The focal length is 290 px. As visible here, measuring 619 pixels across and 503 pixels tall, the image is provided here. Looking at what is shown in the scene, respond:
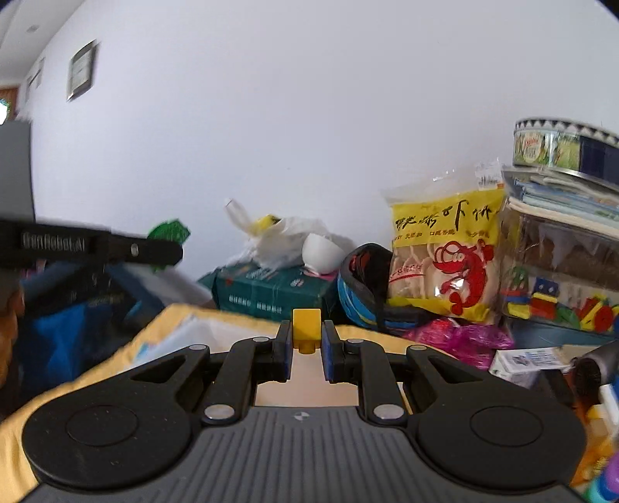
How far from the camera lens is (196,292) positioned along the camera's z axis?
98.2cm

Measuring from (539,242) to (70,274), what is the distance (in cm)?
93.5

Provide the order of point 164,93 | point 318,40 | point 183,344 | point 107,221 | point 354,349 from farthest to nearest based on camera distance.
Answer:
point 107,221 → point 164,93 → point 318,40 → point 183,344 → point 354,349

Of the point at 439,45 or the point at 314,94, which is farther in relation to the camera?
the point at 314,94

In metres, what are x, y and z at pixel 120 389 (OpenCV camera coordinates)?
(-0.047, 0.033, 0.056)

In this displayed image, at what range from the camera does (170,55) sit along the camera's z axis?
729 mm

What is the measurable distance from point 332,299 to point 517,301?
0.36 metres

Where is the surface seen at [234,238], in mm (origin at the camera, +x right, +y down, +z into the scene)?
(-216, -63, 843)

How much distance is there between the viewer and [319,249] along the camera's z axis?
62.4 cm

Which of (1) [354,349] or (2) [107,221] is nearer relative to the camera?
(1) [354,349]

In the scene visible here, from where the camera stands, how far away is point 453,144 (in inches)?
20.19

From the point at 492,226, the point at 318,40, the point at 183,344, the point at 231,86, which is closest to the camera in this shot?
the point at 183,344

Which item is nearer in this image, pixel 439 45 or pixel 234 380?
pixel 234 380

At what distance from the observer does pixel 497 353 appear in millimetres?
310

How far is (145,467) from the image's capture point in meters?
0.04

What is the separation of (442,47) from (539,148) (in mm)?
339

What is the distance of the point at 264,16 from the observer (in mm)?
581

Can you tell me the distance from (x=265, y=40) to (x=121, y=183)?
0.79 meters

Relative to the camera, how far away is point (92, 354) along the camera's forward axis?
1.938ft

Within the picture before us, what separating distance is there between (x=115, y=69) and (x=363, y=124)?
1.13 metres

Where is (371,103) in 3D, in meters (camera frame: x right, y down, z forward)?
(0.144, -0.349, 0.566)

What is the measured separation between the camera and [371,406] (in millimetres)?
58

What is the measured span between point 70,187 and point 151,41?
93.5 cm
